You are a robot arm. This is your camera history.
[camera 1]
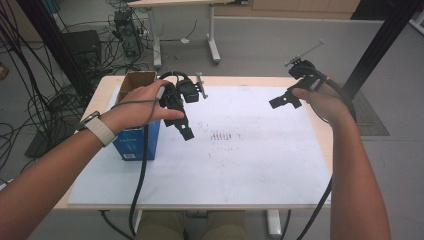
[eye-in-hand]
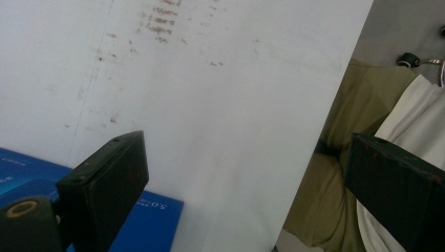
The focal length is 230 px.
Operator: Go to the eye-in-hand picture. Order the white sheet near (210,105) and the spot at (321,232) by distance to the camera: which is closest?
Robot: The nearer one is the white sheet near (210,105).
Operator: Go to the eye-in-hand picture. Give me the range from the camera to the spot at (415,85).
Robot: That's 14.6 in.
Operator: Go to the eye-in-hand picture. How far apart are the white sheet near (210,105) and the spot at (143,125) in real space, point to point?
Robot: They're about 3.5 in apart.
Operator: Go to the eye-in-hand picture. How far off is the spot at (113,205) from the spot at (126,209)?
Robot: About 0.4 in apart.
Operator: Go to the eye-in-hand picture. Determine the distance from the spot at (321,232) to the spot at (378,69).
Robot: Somewhere around 12.5 in.
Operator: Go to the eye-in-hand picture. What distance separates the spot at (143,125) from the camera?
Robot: Estimated at 11.4 in.
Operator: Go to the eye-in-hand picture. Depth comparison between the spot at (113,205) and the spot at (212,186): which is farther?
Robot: The spot at (212,186), I'd say.
